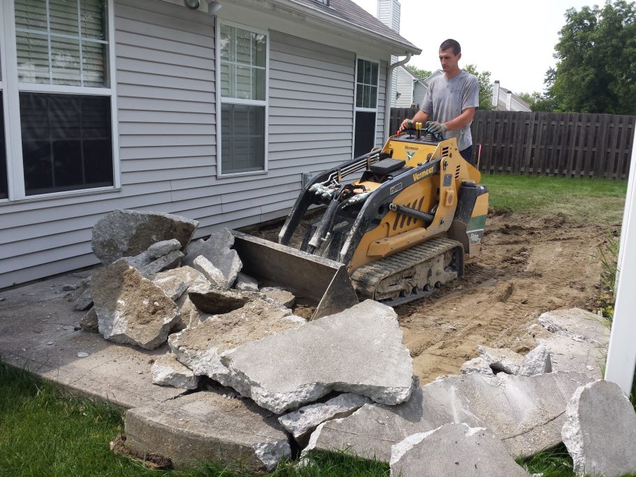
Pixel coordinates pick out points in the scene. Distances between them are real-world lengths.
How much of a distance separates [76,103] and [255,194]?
3275mm

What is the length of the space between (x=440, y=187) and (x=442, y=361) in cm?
255

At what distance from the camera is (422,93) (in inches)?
1698

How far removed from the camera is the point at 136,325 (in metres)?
4.08

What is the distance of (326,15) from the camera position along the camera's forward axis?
855 cm

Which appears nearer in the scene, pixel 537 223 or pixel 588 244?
pixel 588 244

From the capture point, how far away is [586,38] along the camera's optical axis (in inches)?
1399

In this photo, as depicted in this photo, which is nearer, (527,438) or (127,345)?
(527,438)

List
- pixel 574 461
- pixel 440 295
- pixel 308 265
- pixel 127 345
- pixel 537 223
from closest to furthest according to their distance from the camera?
pixel 574 461
pixel 127 345
pixel 308 265
pixel 440 295
pixel 537 223

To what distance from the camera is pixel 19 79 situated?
512 centimetres

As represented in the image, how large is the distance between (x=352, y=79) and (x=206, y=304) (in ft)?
24.9

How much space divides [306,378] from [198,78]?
515 cm

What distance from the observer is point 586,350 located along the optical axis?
13.5 ft

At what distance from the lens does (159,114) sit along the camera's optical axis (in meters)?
6.75

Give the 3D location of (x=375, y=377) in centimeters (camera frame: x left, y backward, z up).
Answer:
(-31, -317, -76)

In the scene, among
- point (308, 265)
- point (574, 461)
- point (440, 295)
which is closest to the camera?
point (574, 461)

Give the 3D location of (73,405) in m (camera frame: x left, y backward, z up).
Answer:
(1.45, -3.44, -0.99)

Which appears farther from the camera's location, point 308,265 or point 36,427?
point 308,265

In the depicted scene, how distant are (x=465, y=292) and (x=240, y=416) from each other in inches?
147

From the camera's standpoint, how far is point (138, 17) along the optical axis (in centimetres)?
629

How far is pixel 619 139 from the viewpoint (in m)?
16.4

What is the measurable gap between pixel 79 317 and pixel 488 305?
12.4 ft

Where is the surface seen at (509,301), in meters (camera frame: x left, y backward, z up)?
(-1.99, -5.98, -0.65)
